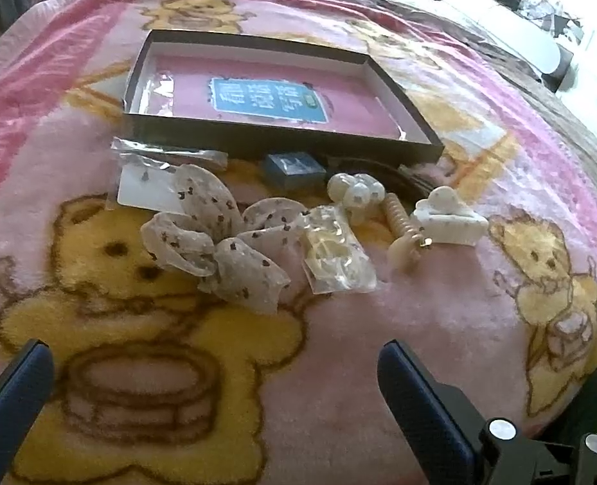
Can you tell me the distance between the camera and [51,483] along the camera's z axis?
0.522 feet

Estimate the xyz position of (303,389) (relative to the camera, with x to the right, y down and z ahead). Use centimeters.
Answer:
(0.6, 8.7, 22.6)

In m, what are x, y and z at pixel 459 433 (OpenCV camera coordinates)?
(0.038, 0.041, 0.076)

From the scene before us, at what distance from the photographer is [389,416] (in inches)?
9.31

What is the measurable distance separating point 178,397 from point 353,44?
64.4 centimetres

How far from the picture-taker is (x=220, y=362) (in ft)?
0.705

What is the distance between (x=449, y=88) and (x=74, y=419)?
2.274 feet

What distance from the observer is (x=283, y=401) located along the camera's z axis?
0.220 metres

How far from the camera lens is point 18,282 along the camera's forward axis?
0.657 feet

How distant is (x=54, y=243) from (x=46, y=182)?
0.071m

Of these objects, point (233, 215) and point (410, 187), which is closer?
point (233, 215)

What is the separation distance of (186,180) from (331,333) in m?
0.139

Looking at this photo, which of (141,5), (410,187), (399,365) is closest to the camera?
(399,365)

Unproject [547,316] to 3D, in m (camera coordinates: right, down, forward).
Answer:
(0.240, 0.068, 0.317)

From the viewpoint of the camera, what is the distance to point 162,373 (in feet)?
0.665

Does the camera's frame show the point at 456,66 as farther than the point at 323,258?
Yes

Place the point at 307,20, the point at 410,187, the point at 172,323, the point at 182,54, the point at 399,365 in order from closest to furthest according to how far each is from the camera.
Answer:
the point at 399,365
the point at 172,323
the point at 410,187
the point at 182,54
the point at 307,20

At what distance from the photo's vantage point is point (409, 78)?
60.2 cm

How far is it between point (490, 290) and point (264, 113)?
0.277m

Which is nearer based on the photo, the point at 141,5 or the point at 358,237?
the point at 358,237

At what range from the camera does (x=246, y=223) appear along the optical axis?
0.260 m

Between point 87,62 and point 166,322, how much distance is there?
38.9 centimetres

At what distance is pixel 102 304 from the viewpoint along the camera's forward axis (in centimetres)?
20.9
